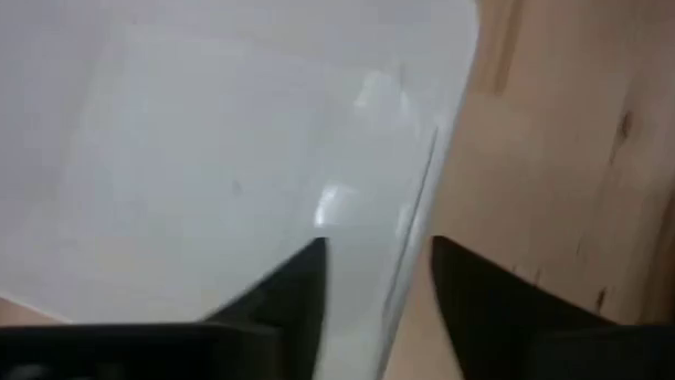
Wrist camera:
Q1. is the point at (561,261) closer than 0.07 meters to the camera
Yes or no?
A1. no

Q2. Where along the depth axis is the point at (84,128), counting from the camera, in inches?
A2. 7.8

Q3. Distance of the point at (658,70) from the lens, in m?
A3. 0.147

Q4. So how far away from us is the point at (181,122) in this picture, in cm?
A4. 18.5

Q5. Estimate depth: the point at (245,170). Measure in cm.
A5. 17.6

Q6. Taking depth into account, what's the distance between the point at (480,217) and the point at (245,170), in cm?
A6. 11.2

